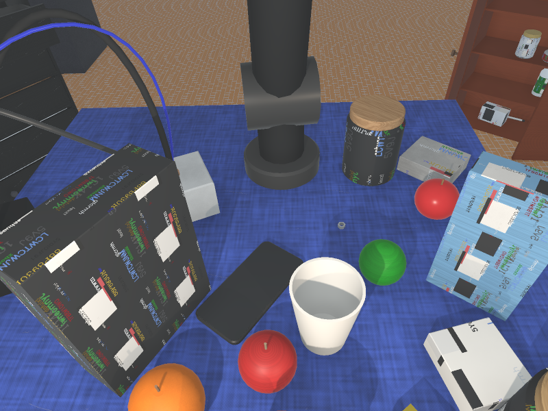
In this picture, how far from the camera is the box seen at (495, 235)?
A: 82.2 cm
B: 38.7 cm
C: 56.4 cm
D: 26.6 cm

B

Between point (146, 357) and point (234, 166), which is nearer the lens?
A: point (146, 357)
B: point (234, 166)

A

how far the ball seen at (382, 262) from the box seen at (495, 235)
A: 12.0 cm
B: 5.9 cm

A

Point (525, 402) is how far from the cup seen at (326, 300)?
A: 20.5 cm
B: 43.9 cm

A

camera to point (525, 402) longer than camera to the cup seen at (326, 300)?
A: No
B: Yes

A

what is distance of point (342, 327) to the camera
A: 21.2 cm
B: 37.0 cm

B

